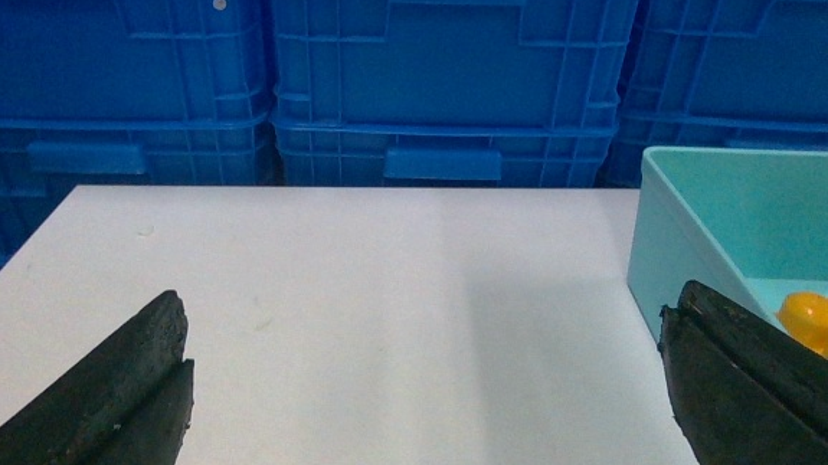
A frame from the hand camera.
(1) Is the fingertip distance to the dark blue crate @ (497,20) shorter than 90 cm? Return a boolean.
Solution: true
